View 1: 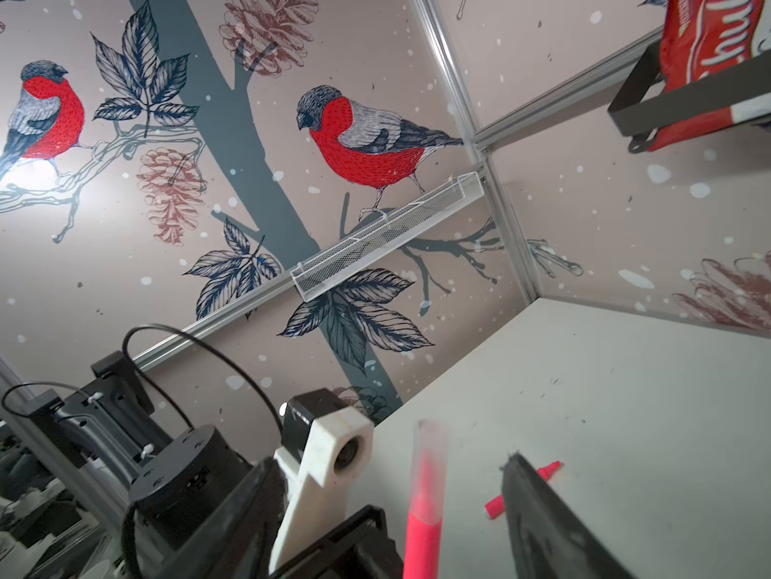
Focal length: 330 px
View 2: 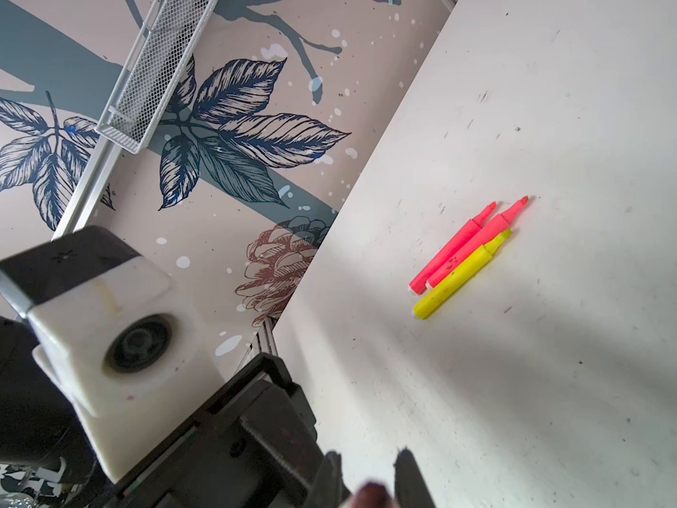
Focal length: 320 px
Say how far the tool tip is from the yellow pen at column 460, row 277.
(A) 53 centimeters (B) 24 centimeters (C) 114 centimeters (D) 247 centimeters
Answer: B
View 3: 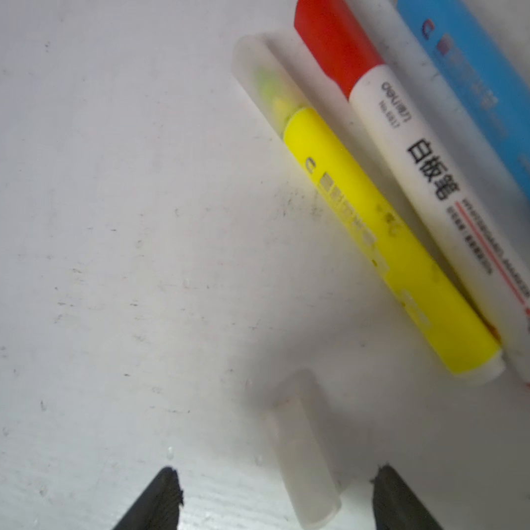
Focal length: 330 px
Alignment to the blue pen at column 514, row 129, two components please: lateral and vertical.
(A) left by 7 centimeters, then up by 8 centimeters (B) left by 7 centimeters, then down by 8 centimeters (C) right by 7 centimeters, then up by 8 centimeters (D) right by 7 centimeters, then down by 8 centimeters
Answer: C
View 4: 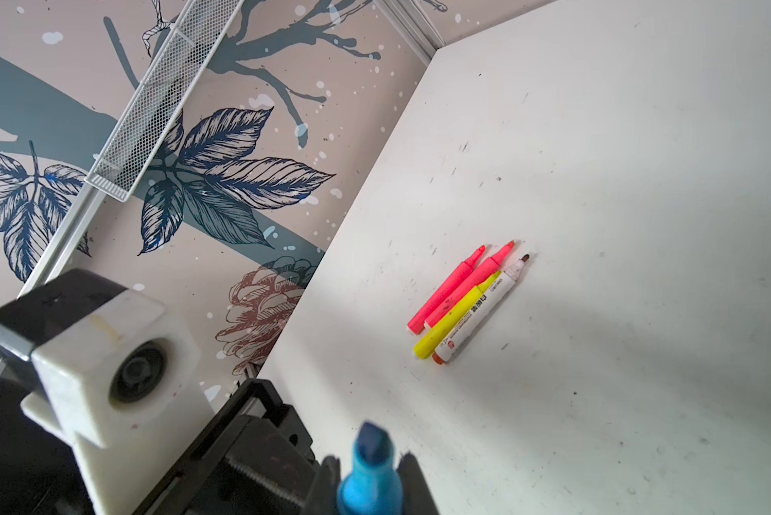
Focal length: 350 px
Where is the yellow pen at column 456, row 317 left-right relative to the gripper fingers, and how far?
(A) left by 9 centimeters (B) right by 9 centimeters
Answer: B
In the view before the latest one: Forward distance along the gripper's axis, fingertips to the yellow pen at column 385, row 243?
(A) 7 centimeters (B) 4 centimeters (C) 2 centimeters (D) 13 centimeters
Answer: B
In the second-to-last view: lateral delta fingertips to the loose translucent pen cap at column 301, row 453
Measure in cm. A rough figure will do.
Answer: right by 1 centimeter
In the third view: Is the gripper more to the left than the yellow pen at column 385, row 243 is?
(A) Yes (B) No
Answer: A
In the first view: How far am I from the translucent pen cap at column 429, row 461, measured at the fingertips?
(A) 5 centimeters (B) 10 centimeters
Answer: A
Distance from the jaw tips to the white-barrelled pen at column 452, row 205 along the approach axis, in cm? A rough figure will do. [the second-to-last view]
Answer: 4 centimeters
